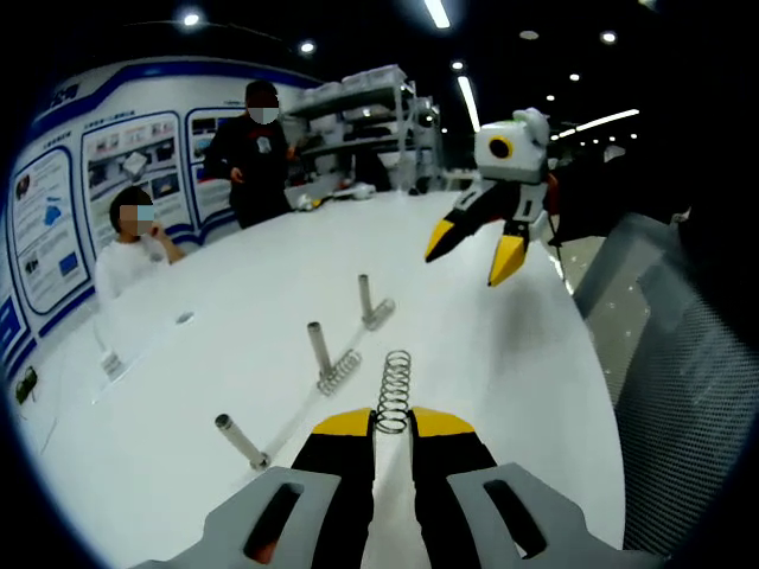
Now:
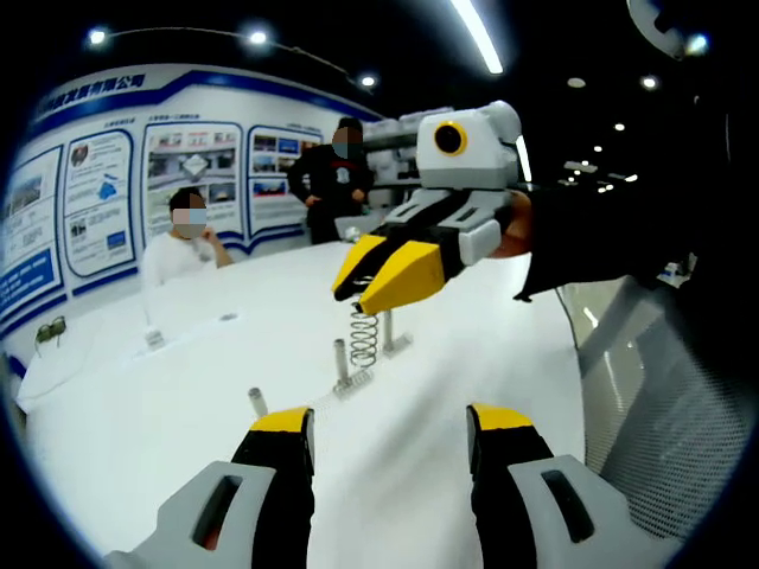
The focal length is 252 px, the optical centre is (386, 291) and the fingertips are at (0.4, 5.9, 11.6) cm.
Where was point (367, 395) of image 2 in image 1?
[359, 384]
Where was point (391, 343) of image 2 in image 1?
[372, 314]
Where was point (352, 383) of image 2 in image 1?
[338, 373]
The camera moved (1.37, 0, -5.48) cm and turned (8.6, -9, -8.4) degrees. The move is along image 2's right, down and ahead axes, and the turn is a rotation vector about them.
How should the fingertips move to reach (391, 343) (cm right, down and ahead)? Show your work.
Same point in image 1: (372, 314)
Lens distortion: too large to triangulate
Estimated depth ~ 35.1 cm
Right of the camera ~ 0.8 cm
Down from the camera ~ 7.4 cm
Offset = (right, down, depth) - fingertips = (0.8, 7.4, 35.1) - (0.4, 5.9, 11.6) = (0.4, 1.5, 23.5) cm
If I closed now, would that point be between the fingertips? no
